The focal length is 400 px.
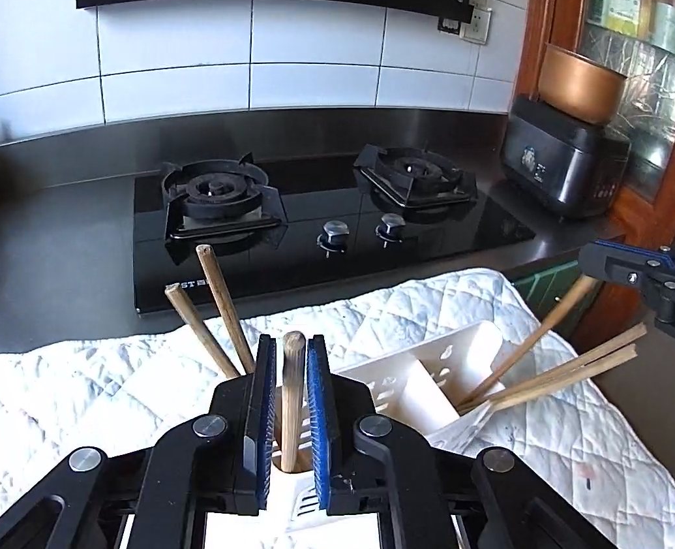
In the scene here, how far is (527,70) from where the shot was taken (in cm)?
104.4

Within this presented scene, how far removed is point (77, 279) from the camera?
0.506 m

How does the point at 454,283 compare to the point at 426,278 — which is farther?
the point at 426,278

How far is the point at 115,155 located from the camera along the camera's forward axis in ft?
2.448

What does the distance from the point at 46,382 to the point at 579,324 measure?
1.278 metres

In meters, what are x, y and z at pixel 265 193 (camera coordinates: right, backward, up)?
(-0.122, -0.666, 0.137)

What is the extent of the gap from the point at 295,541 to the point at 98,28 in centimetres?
89.0

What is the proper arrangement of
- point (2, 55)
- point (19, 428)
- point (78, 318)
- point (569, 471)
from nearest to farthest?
point (19, 428) → point (569, 471) → point (78, 318) → point (2, 55)

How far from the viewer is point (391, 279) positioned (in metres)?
0.607

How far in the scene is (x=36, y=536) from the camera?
4.6 cm

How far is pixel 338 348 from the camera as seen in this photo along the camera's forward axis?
1.494ft

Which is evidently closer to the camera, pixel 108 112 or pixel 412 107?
pixel 108 112

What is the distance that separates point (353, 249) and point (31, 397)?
0.508 m

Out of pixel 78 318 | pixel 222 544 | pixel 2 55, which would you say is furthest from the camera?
pixel 2 55

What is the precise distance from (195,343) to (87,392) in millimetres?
136

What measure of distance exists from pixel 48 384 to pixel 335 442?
0.408 metres

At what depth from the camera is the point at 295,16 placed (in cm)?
74.9

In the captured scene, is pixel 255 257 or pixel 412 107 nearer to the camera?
pixel 255 257

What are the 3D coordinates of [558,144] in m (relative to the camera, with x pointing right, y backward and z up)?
(0.506, -0.774, 0.277)

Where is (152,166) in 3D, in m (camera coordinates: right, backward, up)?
(-0.407, -0.800, 0.236)

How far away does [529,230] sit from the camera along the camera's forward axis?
78.8cm

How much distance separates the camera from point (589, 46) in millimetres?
864

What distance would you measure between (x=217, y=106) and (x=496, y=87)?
2.757 ft
